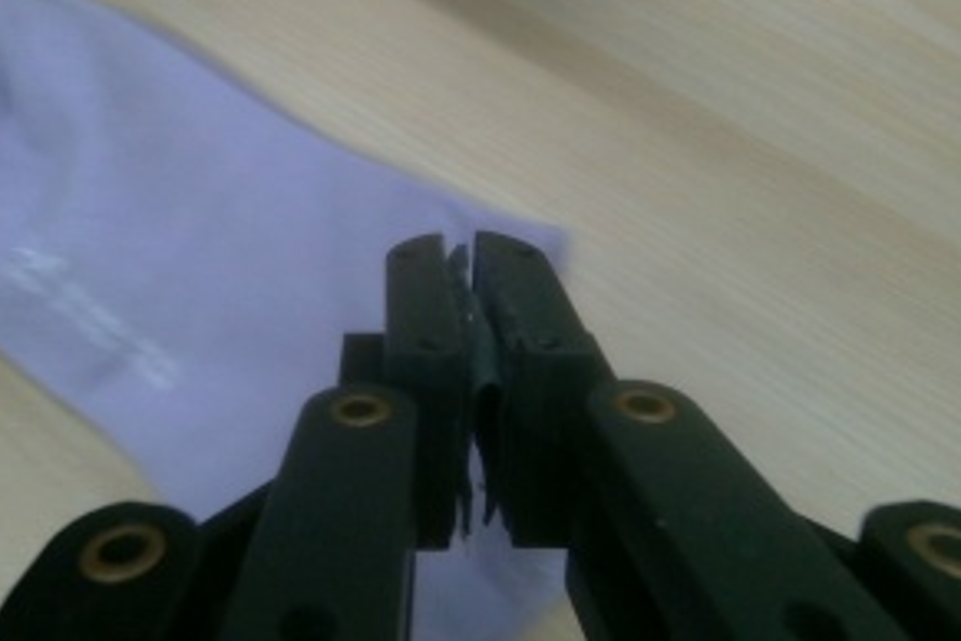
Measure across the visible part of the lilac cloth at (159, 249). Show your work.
Physical span ≈ 8.5 cm
Edges: (80, 409), (240, 87)
Span in pixels = √((240 − 80)² + (409 − 87)²) = 360 px
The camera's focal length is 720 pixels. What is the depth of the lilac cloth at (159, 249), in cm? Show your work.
Depth = focal length × physical span ÷ span in pixels = 720 × 8.5 ÷ 360 = 17.0 cm
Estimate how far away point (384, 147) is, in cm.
17.1
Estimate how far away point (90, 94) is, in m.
0.18
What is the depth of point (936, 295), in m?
0.14
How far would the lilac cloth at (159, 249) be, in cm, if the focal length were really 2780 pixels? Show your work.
Depth = focal length × physical span ÷ span in pixels = 2780 × 8.5 ÷ 360 = 65.6 cm
